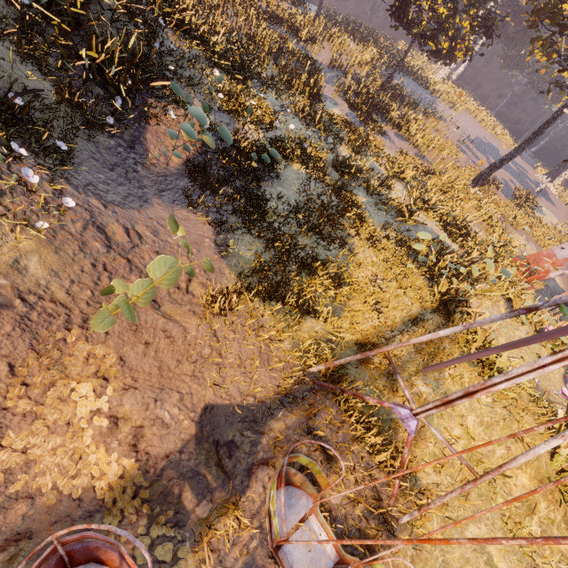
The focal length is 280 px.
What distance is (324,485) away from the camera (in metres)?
4.39

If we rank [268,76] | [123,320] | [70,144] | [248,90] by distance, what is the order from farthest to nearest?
[268,76] > [248,90] > [70,144] > [123,320]

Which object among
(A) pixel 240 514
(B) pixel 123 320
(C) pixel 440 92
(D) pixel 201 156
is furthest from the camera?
(C) pixel 440 92

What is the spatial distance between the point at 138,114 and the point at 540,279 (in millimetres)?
20694

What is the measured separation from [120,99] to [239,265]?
18.1 ft

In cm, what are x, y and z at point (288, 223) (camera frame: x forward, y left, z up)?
(962, -17, 206)

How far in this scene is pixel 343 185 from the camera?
41.4 ft

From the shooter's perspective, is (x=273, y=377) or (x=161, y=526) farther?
(x=273, y=377)

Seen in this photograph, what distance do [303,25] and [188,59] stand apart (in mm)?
19245

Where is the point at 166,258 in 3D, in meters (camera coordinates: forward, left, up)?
(4.03, 1.67, 0.36)

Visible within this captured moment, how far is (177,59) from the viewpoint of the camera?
11.0m

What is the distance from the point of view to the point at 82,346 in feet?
15.9

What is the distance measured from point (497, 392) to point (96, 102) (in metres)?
13.0

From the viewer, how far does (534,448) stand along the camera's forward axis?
3.34 metres

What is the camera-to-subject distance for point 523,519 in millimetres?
5930

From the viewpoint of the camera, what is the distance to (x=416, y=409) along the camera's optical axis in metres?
4.34

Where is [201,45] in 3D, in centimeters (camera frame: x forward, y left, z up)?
(1211, 354, 1016)

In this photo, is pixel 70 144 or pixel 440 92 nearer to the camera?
pixel 70 144

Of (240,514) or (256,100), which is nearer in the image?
(240,514)

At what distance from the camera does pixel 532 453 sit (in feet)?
11.0

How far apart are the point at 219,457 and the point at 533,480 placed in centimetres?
744

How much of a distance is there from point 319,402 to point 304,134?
1279cm

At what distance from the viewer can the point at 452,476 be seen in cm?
619
